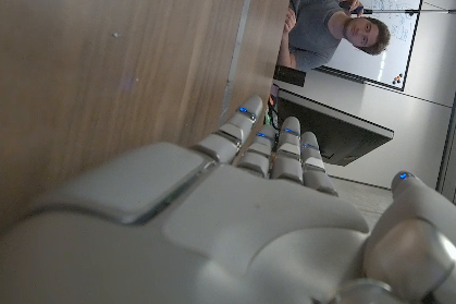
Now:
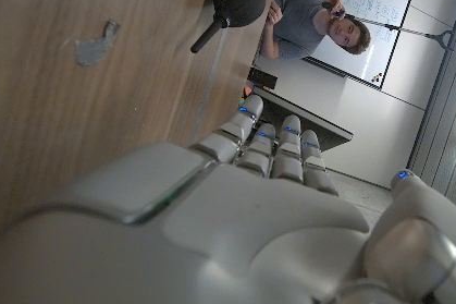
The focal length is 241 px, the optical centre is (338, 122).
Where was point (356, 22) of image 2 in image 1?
[373, 20]
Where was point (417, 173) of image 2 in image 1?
[453, 176]
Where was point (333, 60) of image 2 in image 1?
[350, 67]
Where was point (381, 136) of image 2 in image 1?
[408, 140]
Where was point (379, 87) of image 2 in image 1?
[400, 89]
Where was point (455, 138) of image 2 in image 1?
out of view
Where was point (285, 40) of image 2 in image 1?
[301, 50]
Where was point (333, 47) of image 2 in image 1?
[350, 51]
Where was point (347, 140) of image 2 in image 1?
[388, 138]
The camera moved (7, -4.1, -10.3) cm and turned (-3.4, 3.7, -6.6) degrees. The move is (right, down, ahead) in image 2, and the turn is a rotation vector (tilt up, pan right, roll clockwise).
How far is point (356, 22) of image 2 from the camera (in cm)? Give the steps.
Same point in image 1: (373, 20)
Lens distortion: small, but non-square pixels can throw off triangulation
Depth by eye ≈ 146.1 cm
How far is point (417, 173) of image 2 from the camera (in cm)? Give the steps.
Same point in image 1: (453, 176)
Lens distortion: small, but non-square pixels can throw off triangulation
Depth by eye ≈ 239.7 cm
